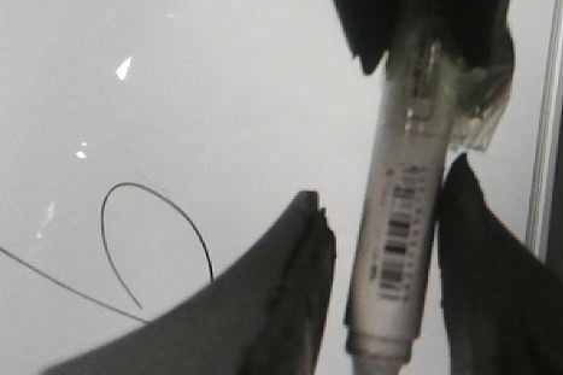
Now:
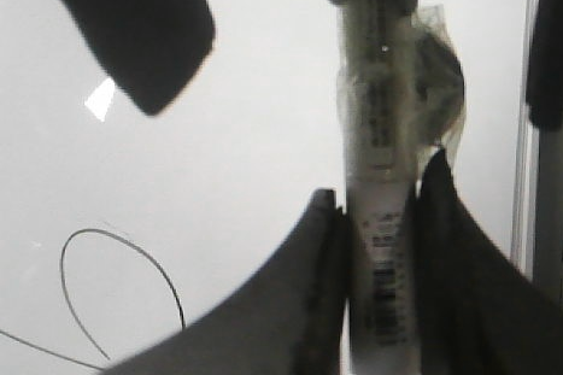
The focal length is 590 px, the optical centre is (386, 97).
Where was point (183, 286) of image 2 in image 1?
[214, 243]
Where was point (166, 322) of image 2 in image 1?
[196, 276]
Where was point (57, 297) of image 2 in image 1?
[96, 244]
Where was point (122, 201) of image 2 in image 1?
[160, 159]
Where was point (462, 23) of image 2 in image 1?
hidden
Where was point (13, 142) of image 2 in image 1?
[62, 96]
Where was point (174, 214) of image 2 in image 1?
[208, 174]
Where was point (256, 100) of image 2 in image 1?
[289, 73]
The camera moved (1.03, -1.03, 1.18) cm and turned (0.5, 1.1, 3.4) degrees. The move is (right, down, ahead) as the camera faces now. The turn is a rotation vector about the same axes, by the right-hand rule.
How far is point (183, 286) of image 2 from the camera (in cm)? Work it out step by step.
In image 1: (214, 243)
Lens distortion: small
With the camera's turn undone = (214, 243) rotated by (-0.5, -1.1, -3.4) degrees = (210, 260)
Disparity in x = 210 − 183 = 27 px
Pixels from centre = 210 − 386 = -176 px
Depth = (focal length × move right − pixels from centre × move ahead) / disparity = (590 × 1.03 − (-176) × 1.18) / 27 = (607.7 − (-207.68)) / 27 = 815.38 / 27 = 30.2 cm
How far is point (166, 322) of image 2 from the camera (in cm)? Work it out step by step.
In image 1: (196, 276)
Lens distortion: small
With the camera's turn undone = (196, 276) rotated by (-0.5, -1.1, -3.4) degrees = (194, 294)
Disparity in x = 194 − 166 = 28 px
Pixels from centre = 194 − 386 = -192 px
Depth = (focal length × move right − pixels from centre × move ahead) / disparity = (590 × 1.03 − (-192) × 1.18) / 28 = (607.7 − (-226.56)) / 28 = 834.26 / 28 = 29.8 cm
